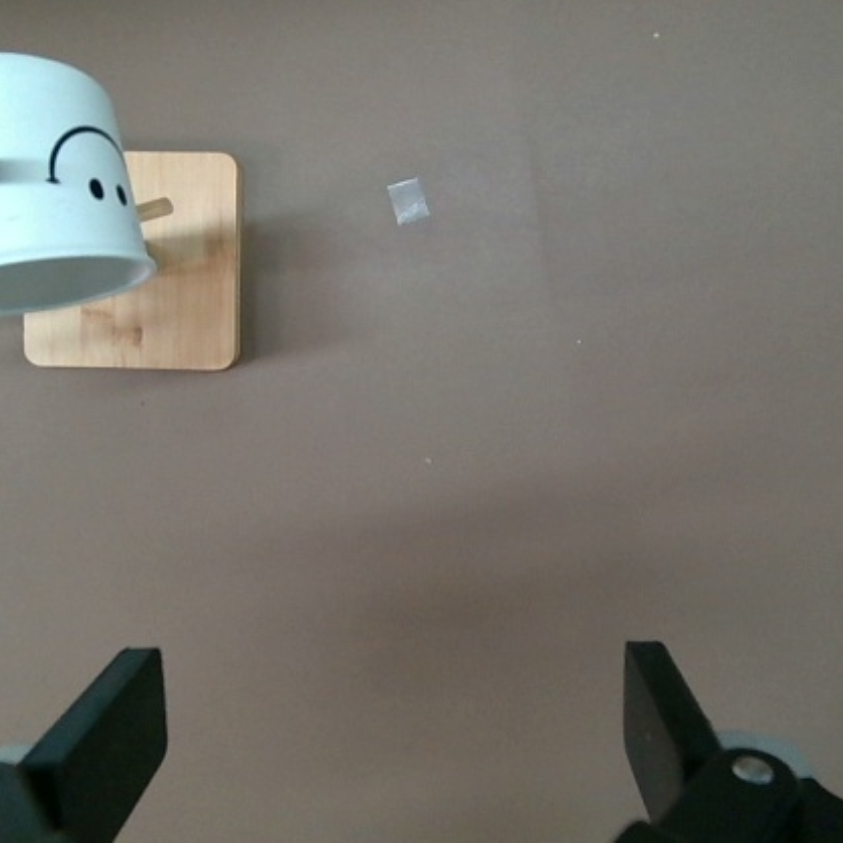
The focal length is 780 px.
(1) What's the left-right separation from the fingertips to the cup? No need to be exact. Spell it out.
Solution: one hundred fifty-five millimetres left
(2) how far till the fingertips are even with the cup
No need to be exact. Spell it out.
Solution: one hundred forty-four millimetres
